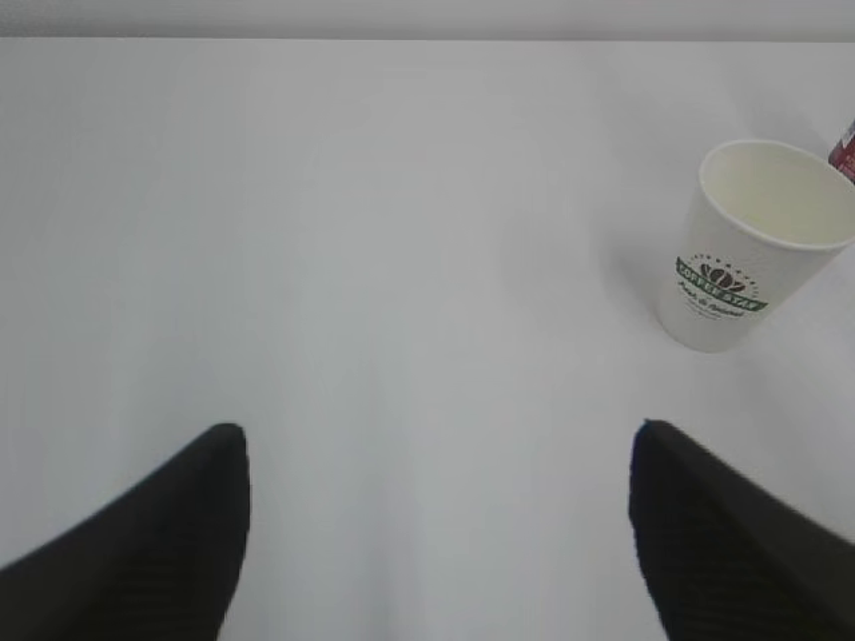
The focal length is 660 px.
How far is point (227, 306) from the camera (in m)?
0.423
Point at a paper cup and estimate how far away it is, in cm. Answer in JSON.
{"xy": [750, 246], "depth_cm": 34.4}
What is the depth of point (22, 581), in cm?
6.9
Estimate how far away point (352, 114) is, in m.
0.557
